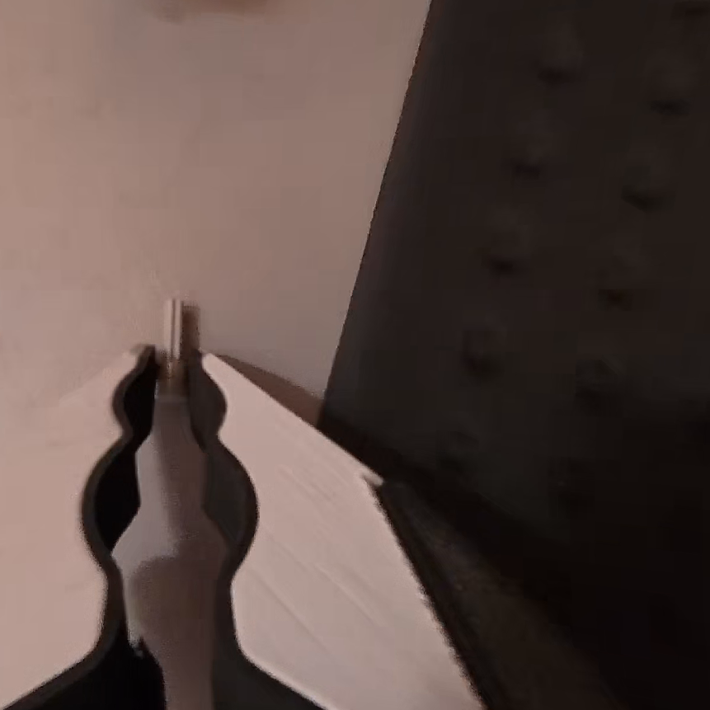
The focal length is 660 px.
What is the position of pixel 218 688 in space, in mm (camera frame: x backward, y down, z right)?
(-73, 39, -16)

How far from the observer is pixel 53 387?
145 mm

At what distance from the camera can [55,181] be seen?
6.03 inches

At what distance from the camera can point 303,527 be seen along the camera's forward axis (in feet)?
0.29

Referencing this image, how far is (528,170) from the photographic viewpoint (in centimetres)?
15.9

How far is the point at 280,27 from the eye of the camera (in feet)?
0.57

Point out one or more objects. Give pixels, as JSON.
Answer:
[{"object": "small grey pin", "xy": [176, 337]}]

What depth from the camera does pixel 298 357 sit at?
16.0cm

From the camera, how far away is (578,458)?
15.1 centimetres

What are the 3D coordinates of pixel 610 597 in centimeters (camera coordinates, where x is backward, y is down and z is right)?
(-14.7, 5.0, 4.8)

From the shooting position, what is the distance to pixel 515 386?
15.0cm
